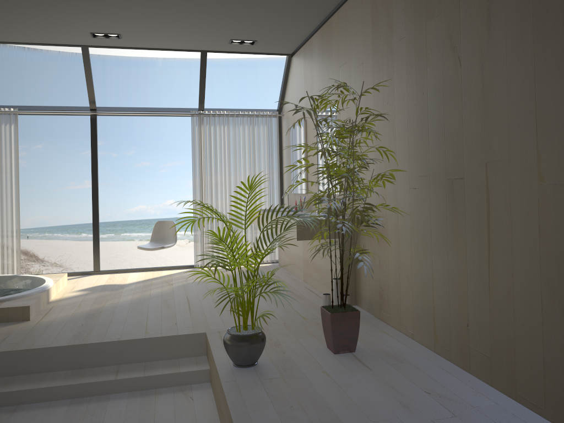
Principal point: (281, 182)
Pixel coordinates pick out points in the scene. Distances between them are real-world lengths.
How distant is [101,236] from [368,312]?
1355 cm

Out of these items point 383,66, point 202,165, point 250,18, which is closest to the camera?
point 383,66

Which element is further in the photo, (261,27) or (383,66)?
(261,27)

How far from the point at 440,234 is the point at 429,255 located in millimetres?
197

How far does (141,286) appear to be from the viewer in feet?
17.7

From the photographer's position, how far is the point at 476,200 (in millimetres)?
2635

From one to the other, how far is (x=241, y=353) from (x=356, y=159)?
1.43 metres

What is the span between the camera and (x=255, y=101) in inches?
661

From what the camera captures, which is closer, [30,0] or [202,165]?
[30,0]

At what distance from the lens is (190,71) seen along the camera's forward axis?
54.6 ft

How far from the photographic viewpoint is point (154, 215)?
644 inches

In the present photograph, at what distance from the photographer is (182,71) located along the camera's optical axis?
16.6 m

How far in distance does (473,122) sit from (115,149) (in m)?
14.9

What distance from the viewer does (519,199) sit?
2317 mm

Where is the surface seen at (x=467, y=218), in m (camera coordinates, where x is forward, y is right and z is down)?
(2.71, 1.03, 0.20)

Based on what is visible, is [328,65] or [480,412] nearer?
[480,412]

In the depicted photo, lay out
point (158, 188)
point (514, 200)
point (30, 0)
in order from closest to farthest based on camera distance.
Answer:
point (514, 200), point (30, 0), point (158, 188)

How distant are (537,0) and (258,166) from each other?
188 inches

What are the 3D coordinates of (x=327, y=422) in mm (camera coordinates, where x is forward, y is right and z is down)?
(2200, 205, 1083)

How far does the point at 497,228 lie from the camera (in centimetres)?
248

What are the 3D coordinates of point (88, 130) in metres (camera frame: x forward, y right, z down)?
(15.77, -6.26, -1.68)

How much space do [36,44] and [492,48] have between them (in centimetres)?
497

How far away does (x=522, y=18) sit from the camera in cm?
227
